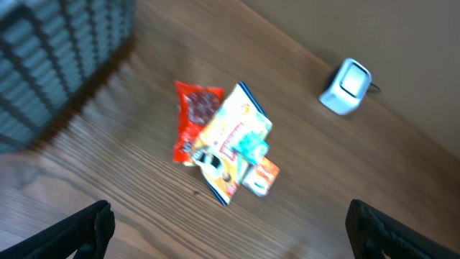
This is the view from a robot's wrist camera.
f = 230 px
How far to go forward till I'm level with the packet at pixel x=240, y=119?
378 millimeters.
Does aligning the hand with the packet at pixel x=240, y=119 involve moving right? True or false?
True.
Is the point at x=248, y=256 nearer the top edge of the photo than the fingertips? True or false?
False.
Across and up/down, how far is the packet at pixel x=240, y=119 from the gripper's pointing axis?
Right: 20 millimeters / down: 122 millimeters.
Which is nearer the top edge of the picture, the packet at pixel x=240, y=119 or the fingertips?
The packet at pixel x=240, y=119.
